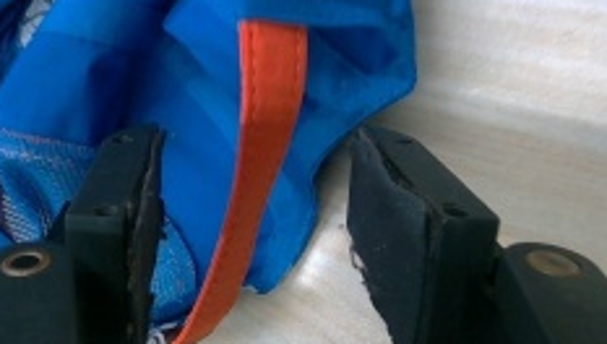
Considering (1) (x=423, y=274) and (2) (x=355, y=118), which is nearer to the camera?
(1) (x=423, y=274)

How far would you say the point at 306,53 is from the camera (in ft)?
0.384

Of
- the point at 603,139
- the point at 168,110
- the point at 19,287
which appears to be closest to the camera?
the point at 19,287

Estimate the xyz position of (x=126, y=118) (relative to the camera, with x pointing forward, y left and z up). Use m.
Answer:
(0.173, 0.056, 0.017)

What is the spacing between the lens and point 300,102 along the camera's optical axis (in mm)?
131

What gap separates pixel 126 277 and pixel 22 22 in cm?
17.4

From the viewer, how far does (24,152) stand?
150 mm

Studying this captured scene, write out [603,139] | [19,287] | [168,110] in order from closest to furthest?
[19,287], [603,139], [168,110]

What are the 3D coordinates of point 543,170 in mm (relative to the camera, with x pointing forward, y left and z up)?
(136, -52, 1)

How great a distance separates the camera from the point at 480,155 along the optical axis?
0.141 metres

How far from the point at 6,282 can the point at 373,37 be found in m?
0.090

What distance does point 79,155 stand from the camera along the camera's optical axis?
15.6 cm

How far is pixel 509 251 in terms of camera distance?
76 millimetres

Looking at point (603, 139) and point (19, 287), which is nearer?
point (19, 287)

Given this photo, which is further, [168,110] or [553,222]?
[168,110]

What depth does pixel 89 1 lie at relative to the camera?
0.147 meters

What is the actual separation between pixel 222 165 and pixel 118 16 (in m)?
0.053

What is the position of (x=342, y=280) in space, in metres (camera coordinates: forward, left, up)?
(0.154, -0.009, -0.028)

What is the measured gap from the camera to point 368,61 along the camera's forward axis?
13.0cm

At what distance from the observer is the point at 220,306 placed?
13.8 cm

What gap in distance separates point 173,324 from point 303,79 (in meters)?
0.068

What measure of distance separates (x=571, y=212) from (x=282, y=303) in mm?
74

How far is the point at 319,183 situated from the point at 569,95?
0.203 feet
